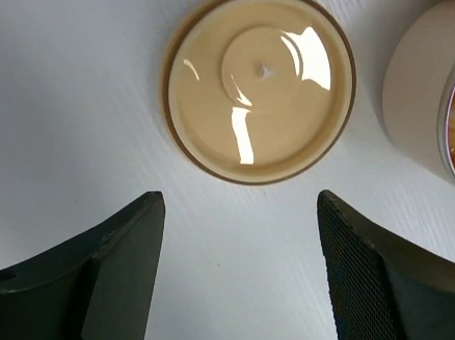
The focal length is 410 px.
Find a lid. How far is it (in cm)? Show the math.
Location: (258, 80)
Edge pixels: (161, 85), (354, 85)
Size in pixels = 354 - 161 = 193 px
Real size: about 11.0 cm
Depth = focal length * real size / size in pixels = 410 * 11.0 / 193 = 23.4 cm
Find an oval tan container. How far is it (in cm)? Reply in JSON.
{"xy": [429, 64], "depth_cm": 21.1}
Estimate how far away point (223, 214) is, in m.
0.261
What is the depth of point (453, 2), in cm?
22.3
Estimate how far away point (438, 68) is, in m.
0.204
